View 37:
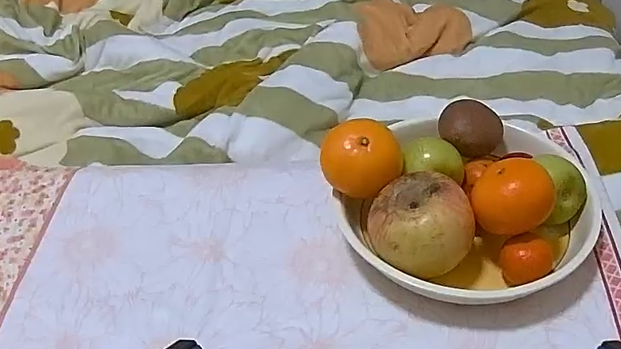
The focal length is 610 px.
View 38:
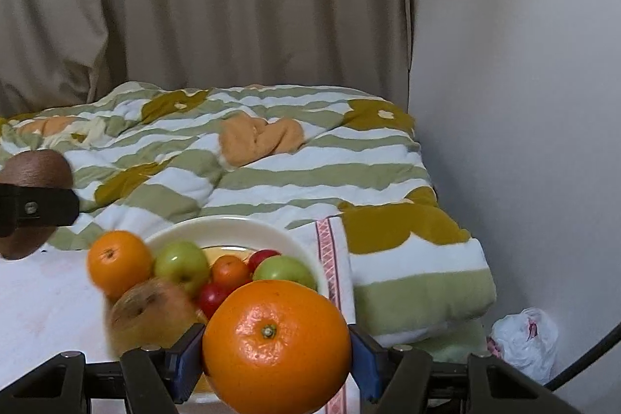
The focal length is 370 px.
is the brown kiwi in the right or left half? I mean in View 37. right
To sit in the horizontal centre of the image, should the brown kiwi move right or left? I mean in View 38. right
